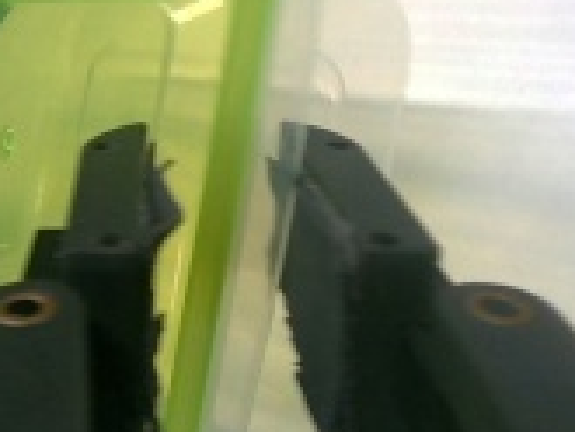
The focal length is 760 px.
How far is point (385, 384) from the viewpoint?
8.1 cm

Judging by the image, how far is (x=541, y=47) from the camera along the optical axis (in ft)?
1.23

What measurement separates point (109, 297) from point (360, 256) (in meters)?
0.03

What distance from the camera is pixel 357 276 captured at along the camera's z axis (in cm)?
7.7

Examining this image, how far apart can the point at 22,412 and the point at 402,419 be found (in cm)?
4.1

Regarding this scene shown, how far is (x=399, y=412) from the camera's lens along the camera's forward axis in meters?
0.08

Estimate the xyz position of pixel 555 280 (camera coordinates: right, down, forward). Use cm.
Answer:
(10.8, 2.5, 34.0)

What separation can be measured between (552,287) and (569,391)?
0.955 ft

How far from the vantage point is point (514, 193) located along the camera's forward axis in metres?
0.37

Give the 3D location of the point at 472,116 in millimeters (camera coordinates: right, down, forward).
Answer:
(88, -50, 389)

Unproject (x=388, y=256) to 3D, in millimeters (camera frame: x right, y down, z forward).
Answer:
(9, 4, 77)

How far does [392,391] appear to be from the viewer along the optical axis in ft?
0.27

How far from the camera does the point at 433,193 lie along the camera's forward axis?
39.0 cm

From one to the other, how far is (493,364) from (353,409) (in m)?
0.02

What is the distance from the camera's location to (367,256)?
0.253ft

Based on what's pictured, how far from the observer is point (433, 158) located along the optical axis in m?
0.40
